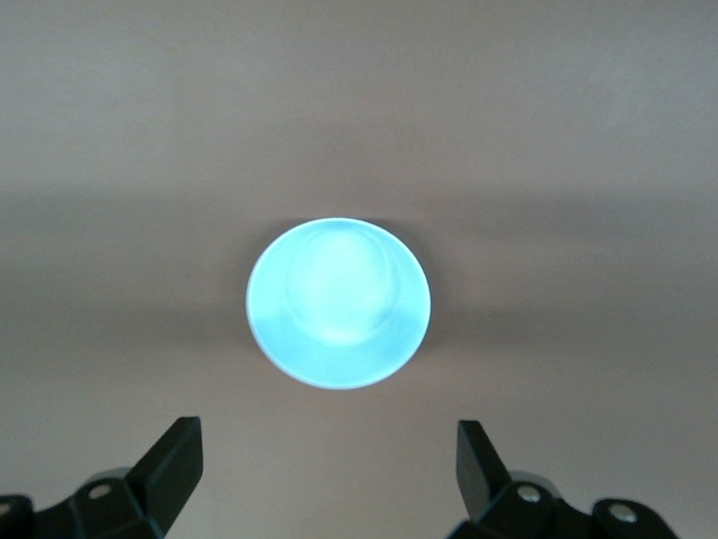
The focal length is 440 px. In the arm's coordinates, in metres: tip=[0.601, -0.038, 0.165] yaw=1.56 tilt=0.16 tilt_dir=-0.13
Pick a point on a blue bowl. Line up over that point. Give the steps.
Blue bowl: pixel (338, 301)
Where the gripper would land: (349, 291)
Gap right in the image ~ -0.009 m
Gap up in the image ~ -0.007 m
Image right, in the arm's axes = (cos(yaw), sin(yaw)) = (cos(1.56), sin(1.56)) = (0.011, 1.000)
Image up, in the arm's axes = (-sin(yaw), cos(yaw)) = (-1.000, 0.011)
Move = gap right * image right + gap up * image up = -0.009 * (0.011, 1.000) + (-0.007) * (-1.000, 0.011) = (0.007, -0.009) m
New position = tip + move = (0.601, -0.038) + (0.007, -0.009) = (0.608, -0.047) m
Length of the move = sqrt(0.007**2 + (-0.009)**2) = 0.011 m
Lined up before moving (within 0.02 m)? 0.011 < 0.02, so yes
